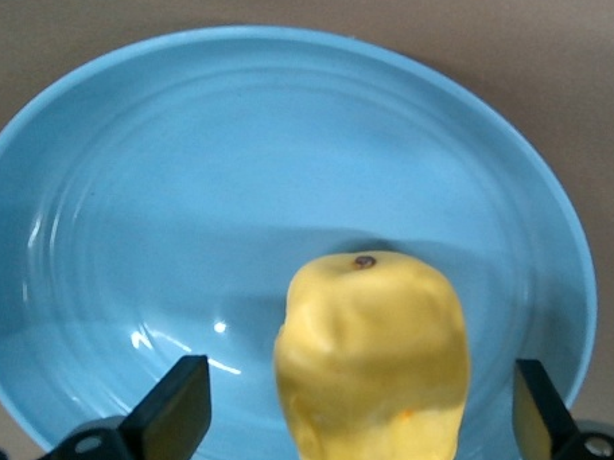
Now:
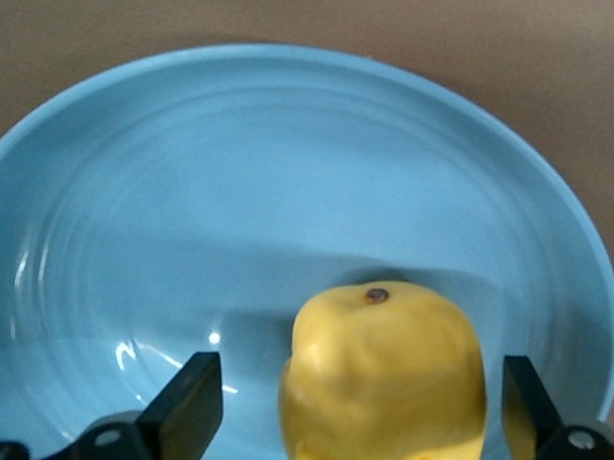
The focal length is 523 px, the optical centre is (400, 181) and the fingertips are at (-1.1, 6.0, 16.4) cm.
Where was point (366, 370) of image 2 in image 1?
[353, 329]
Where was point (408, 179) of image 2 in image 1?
[396, 155]
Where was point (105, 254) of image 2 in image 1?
[113, 236]
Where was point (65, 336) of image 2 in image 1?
[78, 321]
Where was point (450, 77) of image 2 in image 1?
[433, 57]
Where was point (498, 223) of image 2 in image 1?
[481, 198]
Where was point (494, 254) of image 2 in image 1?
[478, 227]
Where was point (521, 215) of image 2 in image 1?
[503, 192]
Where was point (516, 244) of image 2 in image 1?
[498, 218]
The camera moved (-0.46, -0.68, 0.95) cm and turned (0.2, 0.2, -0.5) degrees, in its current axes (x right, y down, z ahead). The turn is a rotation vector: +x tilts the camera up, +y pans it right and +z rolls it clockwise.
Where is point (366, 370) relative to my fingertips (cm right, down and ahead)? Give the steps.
In image 1: (353, 329)
Lens distortion: small
Without the rotation = (353, 329) rotated by (-0.2, -0.2, 0.5) degrees = (350, 331)
Parallax in y = 331 - 370 = -39 px
Pixels from centre = 331 - 181 = 150 px
Depth = (focal length * move down - pixels from centre * move ahead) / parallax = (523 * (-0.68) - 150 * 0.95) / (-39) = (-355.64 - 142.5) / (-39) = -498.14 / (-39) = 12.8 cm
Right of the camera = (x - centre x) * depth / focal length = (366 - 400) * 12.8 / 523 = -0.8 cm
Down from the camera = (y - centre y) * depth / focal length = (370 - 181) * 12.8 / 523 = 4.6 cm
Offset = (right, down, depth) - fingertips = (-0.8, 4.6, 12.8) - (-1.1, 6.0, 16.4) = (0.3, -1.4, -3.6) cm
If I closed now, would that point be between the fingertips? maybe
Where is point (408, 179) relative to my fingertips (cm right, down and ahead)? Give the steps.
In image 1: (396, 155)
Lens distortion: small
Without the rotation = (396, 155) rotated by (-0.2, -0.2, 0.5) degrees = (394, 157)
Parallax in y = 157 - 179 = -22 px
Pixels from centre = 157 - 181 = -24 px
Depth = (focal length * move down - pixels from centre * move ahead) / parallax = (523 * (-0.68) - (-24) * 0.95) / (-22) = (-355.64 - (-22.8)) / (-22) = -332.84 / (-22) = 15.1 cm
Right of the camera = (x - centre x) * depth / focal length = (408 - 400) * 15.1 / 523 = 0.2 cm
Down from the camera = (y - centre y) * depth / focal length = (179 - 181) * 15.1 / 523 = -0.1 cm
Offset = (right, down, depth) - fingertips = (0.2, -0.1, 15.1) - (-1.1, 6.0, 16.4) = (1.3, -6.1, -1.3) cm
If I closed now, would that point be between the fingertips? no
